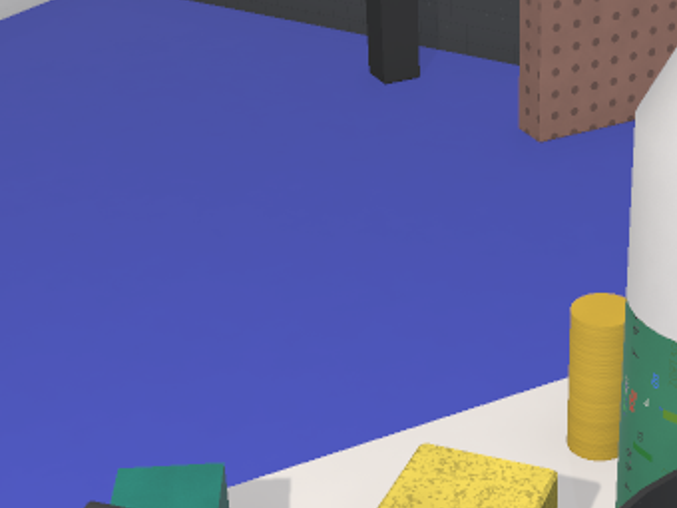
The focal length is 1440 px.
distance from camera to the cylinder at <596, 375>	28 inches
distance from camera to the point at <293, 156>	109 inches
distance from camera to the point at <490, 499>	26 inches
